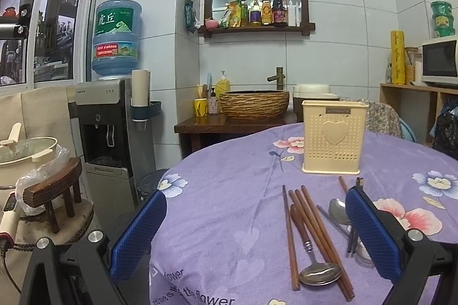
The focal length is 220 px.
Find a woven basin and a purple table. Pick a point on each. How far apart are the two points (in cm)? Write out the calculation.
Woven basin: at (254, 105), depth ~ 105.1 cm
Purple table: at (219, 209), depth ~ 34.0 cm
Difference in the image plane ~ 24.0 cm
Depth difference = 105.1 - 34.0 = 71.1 cm
Distance = sqrt(difference in the image plane**2 + depth difference**2) = sqrt(24.0**2 + 71.1**2) = 75.0 cm
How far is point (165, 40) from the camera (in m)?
1.03
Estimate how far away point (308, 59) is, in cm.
140.2
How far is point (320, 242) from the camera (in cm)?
25.2
